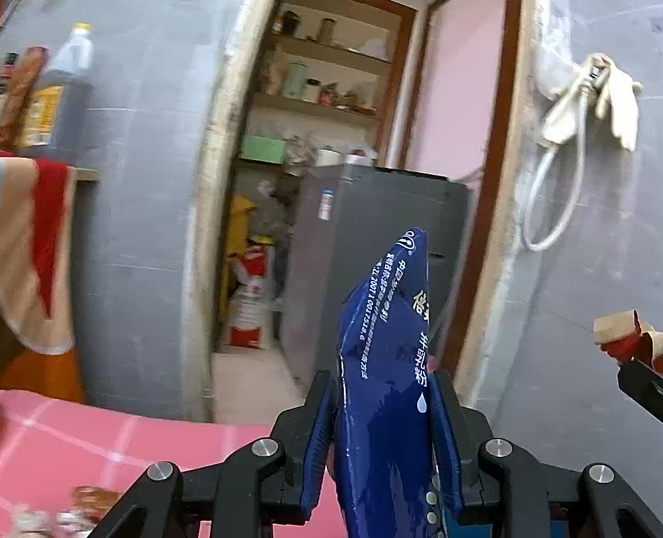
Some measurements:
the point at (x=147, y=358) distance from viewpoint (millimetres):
648
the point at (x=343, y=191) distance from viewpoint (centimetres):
104.7
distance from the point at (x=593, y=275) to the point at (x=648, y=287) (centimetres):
15.9
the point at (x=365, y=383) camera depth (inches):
3.8
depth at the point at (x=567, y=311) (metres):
0.718
